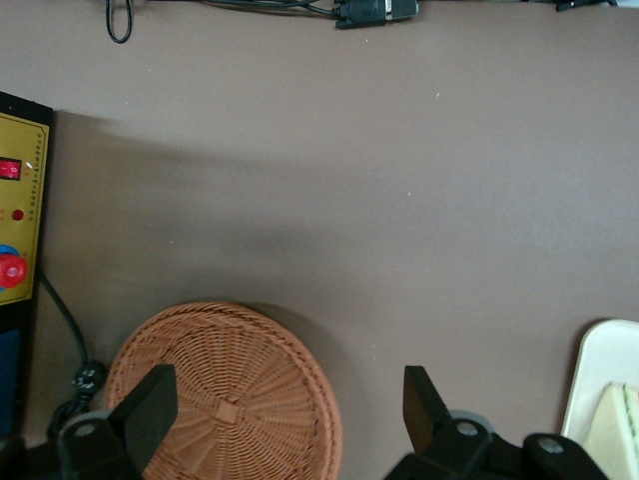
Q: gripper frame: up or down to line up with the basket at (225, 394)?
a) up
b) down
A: b
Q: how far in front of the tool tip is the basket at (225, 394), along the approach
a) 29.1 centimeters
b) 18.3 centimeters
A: a
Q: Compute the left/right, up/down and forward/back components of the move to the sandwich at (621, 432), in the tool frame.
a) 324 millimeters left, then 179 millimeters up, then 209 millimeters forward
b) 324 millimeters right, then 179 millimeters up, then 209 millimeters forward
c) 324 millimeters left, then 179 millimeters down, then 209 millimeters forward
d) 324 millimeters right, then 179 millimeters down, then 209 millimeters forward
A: d
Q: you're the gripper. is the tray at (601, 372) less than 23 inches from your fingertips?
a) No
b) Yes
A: b
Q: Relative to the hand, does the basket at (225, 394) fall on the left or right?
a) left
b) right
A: a
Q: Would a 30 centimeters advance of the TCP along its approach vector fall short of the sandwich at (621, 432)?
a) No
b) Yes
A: a
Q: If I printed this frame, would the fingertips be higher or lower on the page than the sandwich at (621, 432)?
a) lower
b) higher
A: b
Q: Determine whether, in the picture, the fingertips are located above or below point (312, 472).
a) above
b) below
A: a
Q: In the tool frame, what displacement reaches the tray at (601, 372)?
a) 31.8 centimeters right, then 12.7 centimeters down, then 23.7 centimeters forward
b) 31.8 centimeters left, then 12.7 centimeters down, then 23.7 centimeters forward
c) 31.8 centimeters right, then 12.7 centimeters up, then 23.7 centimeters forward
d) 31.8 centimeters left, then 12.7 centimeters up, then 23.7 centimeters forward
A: a
